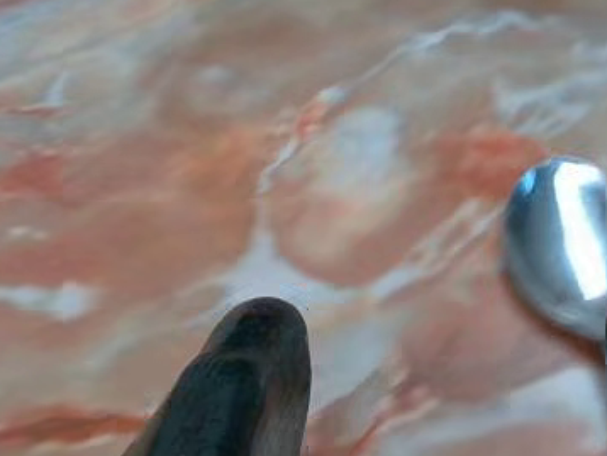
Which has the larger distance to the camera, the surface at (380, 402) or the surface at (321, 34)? surface at (321, 34)
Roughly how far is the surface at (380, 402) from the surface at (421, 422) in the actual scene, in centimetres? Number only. 1.1
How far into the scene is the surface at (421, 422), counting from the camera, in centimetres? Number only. 14.9
